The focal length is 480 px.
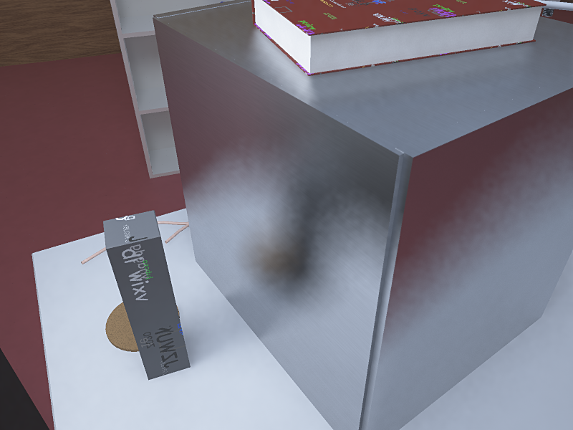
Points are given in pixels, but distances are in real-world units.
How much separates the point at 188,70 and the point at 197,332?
0.978ft

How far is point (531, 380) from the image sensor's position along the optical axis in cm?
50.6

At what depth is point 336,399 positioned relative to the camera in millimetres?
433

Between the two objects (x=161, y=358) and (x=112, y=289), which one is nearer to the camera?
(x=161, y=358)

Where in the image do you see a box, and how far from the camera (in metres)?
[147,292], 0.440 metres

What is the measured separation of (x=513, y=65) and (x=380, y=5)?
0.366ft

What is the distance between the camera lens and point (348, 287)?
343 millimetres

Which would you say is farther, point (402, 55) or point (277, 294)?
point (277, 294)

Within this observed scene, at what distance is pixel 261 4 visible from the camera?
410 mm

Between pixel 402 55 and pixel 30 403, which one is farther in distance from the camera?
pixel 30 403

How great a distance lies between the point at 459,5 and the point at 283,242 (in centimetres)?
23.5

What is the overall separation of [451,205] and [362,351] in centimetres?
13.4

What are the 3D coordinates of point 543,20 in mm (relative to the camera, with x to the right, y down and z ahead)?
(236, -178, 438)

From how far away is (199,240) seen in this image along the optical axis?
608mm

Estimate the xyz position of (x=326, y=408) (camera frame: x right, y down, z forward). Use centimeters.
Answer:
(3.9, 18.6, 46.0)

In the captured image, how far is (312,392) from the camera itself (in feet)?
1.559

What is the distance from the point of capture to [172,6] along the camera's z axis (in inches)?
78.08

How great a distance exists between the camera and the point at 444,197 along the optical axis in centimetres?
28.7
